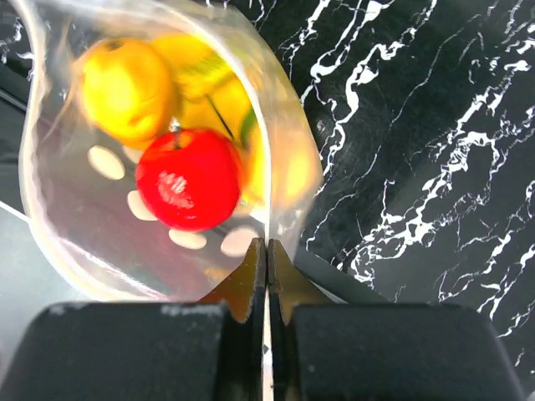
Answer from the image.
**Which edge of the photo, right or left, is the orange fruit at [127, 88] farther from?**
right

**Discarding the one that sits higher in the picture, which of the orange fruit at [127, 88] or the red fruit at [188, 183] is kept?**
the red fruit

